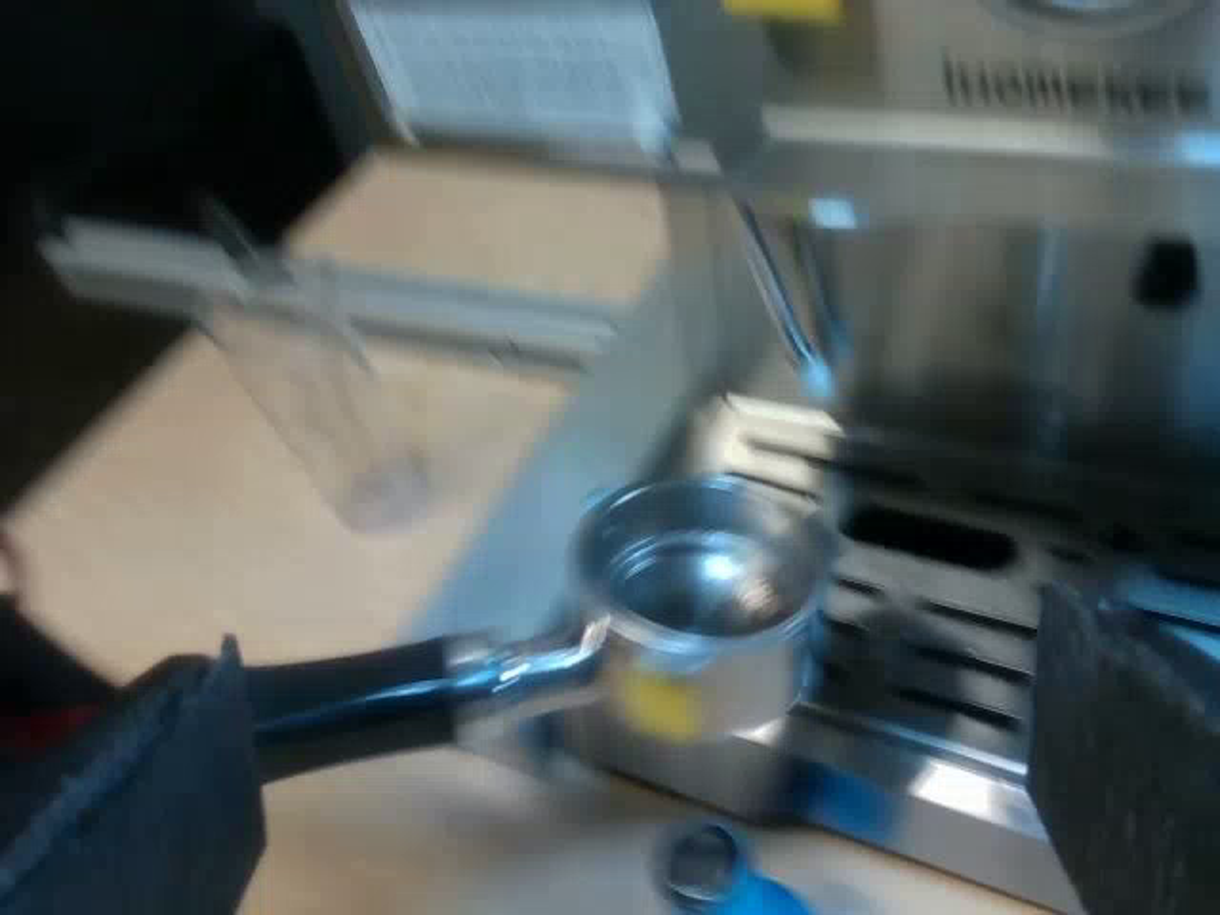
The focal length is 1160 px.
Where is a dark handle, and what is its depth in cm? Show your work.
Position in the image: (336, 710)
Opposite edges: (345, 659), (360, 757)
Span in pixels = sqrt((360 - 345)^2 + (757 - 659)^2) = 99 px
Actual span: about 2.2 cm
Depth = focal length * actual span / span in pixels = 1160 * 2.2 / 99 = 25.8 cm
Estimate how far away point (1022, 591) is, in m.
0.359
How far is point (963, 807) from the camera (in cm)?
31.6
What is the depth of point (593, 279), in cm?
64.1
